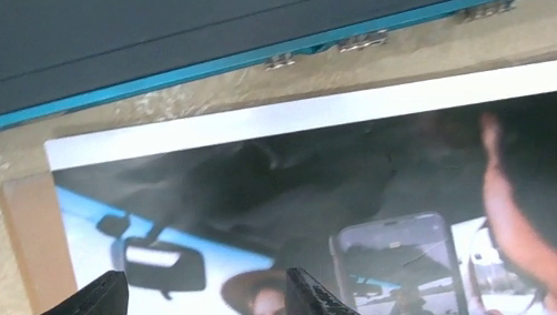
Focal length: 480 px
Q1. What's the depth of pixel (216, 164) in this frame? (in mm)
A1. roughly 266 mm

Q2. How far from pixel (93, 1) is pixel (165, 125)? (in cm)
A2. roughly 7.3 cm

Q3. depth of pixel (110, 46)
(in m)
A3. roughly 0.220 m

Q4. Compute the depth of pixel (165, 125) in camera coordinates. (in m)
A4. roughly 0.262 m

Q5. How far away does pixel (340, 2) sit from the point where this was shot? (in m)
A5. roughly 0.231 m

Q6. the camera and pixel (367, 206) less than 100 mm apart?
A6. no

